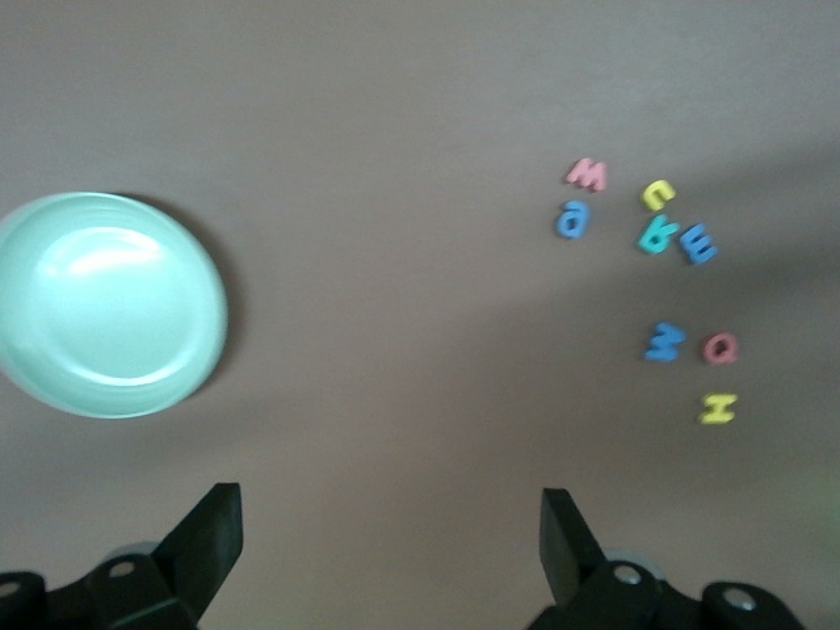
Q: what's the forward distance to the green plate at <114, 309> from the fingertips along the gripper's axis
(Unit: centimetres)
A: Looks like 29.8 centimetres.
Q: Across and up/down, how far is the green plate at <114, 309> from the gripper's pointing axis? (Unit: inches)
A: Move 10.6 inches left and 1.8 inches up.
